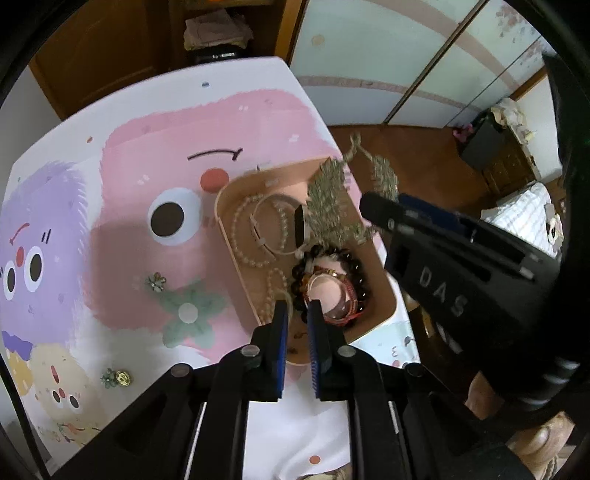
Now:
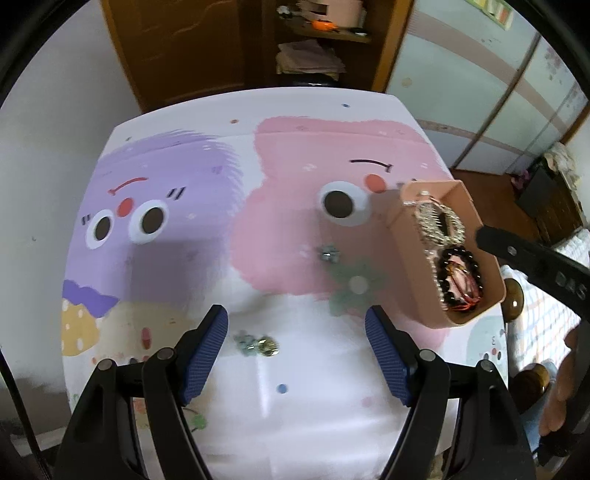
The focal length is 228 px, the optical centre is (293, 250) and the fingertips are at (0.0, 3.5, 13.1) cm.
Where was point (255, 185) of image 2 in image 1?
[96, 215]
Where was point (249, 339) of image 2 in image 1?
[108, 372]
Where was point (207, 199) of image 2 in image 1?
[65, 238]
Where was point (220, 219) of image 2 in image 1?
[74, 259]
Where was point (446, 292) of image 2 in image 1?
[301, 311]
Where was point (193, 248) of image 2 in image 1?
[61, 291]
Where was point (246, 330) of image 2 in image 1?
[107, 364]
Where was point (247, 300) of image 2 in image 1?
[102, 336]
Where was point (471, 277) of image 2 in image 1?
[349, 283]
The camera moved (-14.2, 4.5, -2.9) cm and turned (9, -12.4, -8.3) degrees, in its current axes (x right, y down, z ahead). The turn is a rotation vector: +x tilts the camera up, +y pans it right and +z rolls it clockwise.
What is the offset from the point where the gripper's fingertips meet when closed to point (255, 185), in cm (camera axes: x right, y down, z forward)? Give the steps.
In image 1: (96, 215)
Lens distortion: too large to triangulate
Depth by eye ≈ 28.6 cm
Right of the camera ≈ -5.0 cm
Down from the camera ≈ -8.4 cm
From the fingertips = (right, down, depth) − fingertips = (-5.0, -8.4, 28.6) − (0.0, 3.5, 13.1) = (-5.0, -11.9, 15.5) cm
Between the fingers? no
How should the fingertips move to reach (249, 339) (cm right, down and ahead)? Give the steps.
In image 1: (108, 372)
Lens distortion: too large to triangulate
Depth by eye ≈ 21.6 cm
Right of the camera ≈ -4.5 cm
Down from the camera ≈ 9.0 cm
From the fingertips = (right, down, depth) − fingertips = (-4.5, 9.0, 21.6) − (0.0, 3.5, 13.1) = (-4.5, 5.5, 8.5) cm
Between the fingers? no
